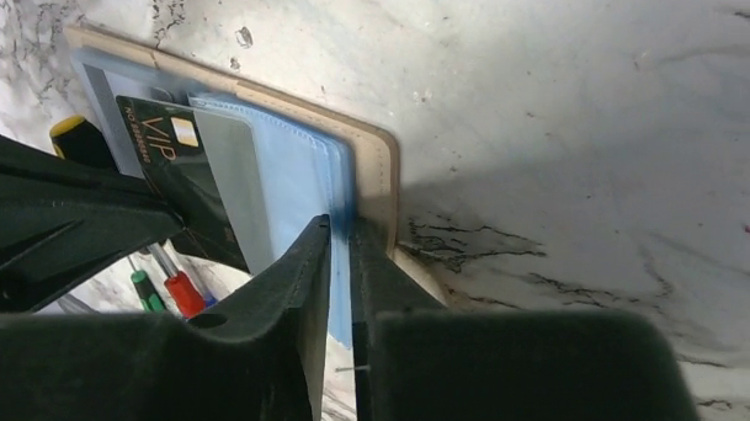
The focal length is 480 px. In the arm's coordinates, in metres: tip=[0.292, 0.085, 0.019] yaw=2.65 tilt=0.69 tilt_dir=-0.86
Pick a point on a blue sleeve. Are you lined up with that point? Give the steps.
Blue sleeve: pixel (294, 174)
Going straight down, the gripper lands at: (344, 224)
Error right in the image ≈ -0.020 m
Error up in the image ≈ 0.011 m
Image right, in the arm's axes = (cos(yaw), sin(yaw)) = (cos(2.65), sin(2.65)) = (-0.882, 0.472)
Image up, in the arm's axes = (-sin(yaw), cos(yaw)) = (-0.472, -0.882)
Move = error right × image right + error up × image up = -0.020 × (-0.882, 0.472) + 0.011 × (-0.472, -0.882) = (0.012, -0.019) m
Goal = tip + move = (0.292, 0.085) + (0.012, -0.019) = (0.304, 0.066) m
Distance to move = √(0.012² + (-0.019)²) = 0.022 m
Lined up (within 0.02 m)? 0.022 ≥ 0.02, so no
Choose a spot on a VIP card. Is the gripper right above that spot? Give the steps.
VIP card: pixel (159, 131)
Going straight down, the gripper lands at: (344, 224)
Error right in the image ≈ -0.077 m
Error up in the image ≈ 0.012 m
Image right, in the arm's axes = (cos(yaw), sin(yaw)) = (cos(2.65), sin(2.65)) = (-0.882, 0.472)
Image up, in the arm's axes = (-sin(yaw), cos(yaw)) = (-0.472, -0.882)
Move = error right × image right + error up × image up = -0.077 × (-0.882, 0.472) + 0.012 × (-0.472, -0.882) = (0.062, -0.047) m
Goal = tip + move = (0.292, 0.085) + (0.062, -0.047) = (0.354, 0.038) m
Distance to move = √(0.062² + (-0.047)²) = 0.078 m
Lined up (within 0.02 m)? 0.078 ≥ 0.02, so no
